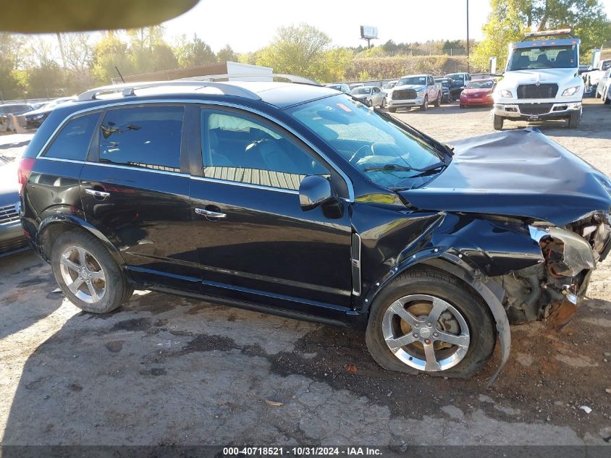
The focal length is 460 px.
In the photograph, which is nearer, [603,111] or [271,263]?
[271,263]

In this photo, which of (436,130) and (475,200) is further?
(436,130)

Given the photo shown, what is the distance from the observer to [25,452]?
2.68 m

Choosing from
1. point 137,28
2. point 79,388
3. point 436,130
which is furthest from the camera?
point 436,130

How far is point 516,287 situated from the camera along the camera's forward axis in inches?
116

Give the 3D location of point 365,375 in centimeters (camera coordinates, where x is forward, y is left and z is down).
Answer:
(315, -40, 99)

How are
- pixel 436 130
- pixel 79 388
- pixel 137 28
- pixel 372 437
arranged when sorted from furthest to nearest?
pixel 436 130 > pixel 137 28 > pixel 79 388 > pixel 372 437

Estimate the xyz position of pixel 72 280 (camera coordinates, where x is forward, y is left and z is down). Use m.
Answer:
(4.30, 2.16, 0.48)

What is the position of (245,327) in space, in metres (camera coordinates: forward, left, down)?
(3.88, 0.50, 0.82)

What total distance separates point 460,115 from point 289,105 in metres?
18.1

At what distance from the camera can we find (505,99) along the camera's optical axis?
12878mm

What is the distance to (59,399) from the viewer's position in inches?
123

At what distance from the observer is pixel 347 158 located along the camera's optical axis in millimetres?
3097

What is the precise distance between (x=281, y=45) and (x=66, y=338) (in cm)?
4742

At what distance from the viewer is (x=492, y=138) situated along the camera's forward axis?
13.8ft

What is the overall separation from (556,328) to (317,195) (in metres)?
1.87

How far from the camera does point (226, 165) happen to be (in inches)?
131

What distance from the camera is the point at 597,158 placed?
29.7ft

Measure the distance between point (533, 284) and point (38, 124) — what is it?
2343 cm

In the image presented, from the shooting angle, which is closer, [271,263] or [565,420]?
[565,420]

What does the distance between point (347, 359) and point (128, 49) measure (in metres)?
55.5

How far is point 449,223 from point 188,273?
2.03 m

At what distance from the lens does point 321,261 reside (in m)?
3.08
